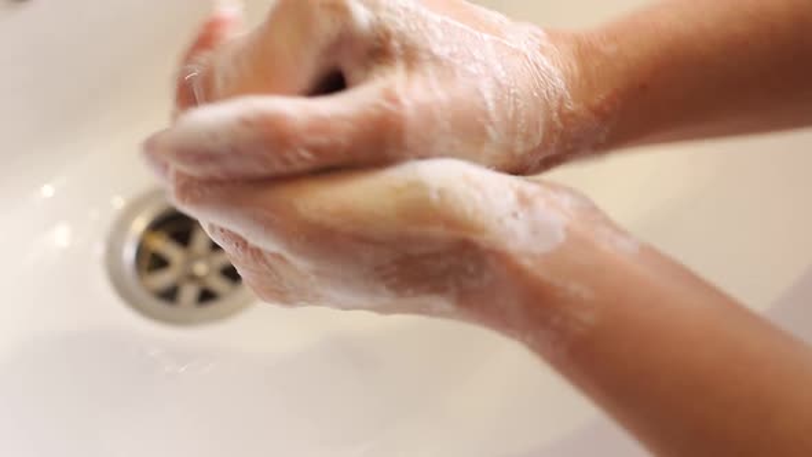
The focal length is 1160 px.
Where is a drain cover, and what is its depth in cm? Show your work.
Location: (172, 266)
Edges: (119, 222), (230, 314)
Size in pixels = sqrt((230 - 119)^2 + (314 - 222)^2) = 144 px
Real size: about 6.3 cm
Distance from the camera = focal length * real size / size in pixels = 1160 * 6.3 / 144 = 50.8 cm
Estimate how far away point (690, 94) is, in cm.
37.1
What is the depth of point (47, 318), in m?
0.480
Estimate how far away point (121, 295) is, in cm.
49.3
